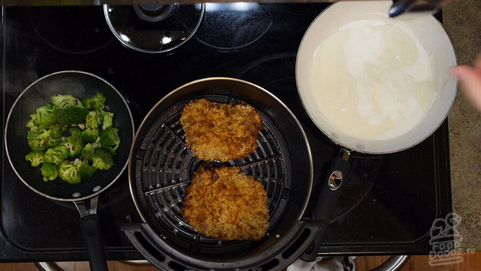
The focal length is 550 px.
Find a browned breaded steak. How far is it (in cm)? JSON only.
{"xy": [226, 204], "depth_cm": 79.6}
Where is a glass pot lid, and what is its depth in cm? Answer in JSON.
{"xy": [154, 24], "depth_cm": 82.6}
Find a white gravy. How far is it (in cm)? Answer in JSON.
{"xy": [372, 80], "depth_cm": 77.2}
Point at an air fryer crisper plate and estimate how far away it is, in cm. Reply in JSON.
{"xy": [180, 165], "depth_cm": 81.2}
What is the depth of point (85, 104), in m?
0.80
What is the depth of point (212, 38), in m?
0.84
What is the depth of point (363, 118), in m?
0.77
